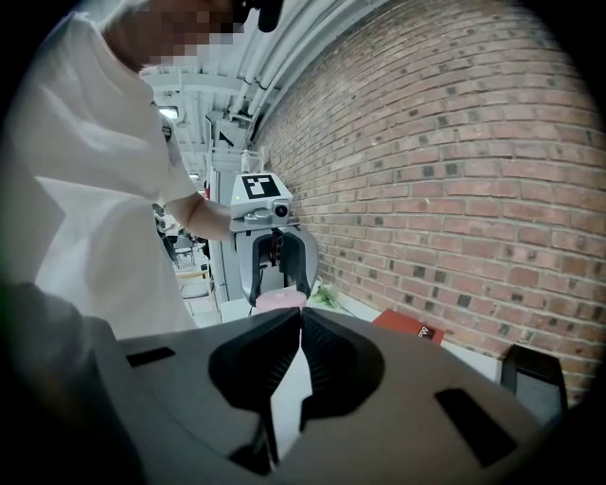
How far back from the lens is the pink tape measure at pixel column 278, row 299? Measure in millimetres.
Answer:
129 mm
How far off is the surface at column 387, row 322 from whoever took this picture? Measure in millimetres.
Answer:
450 mm
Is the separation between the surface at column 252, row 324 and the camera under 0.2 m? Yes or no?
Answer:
Yes
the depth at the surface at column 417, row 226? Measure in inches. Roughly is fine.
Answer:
17 in
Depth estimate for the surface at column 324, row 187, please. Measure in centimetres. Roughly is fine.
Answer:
82 cm
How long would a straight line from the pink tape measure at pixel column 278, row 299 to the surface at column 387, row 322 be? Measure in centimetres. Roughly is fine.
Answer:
53 cm
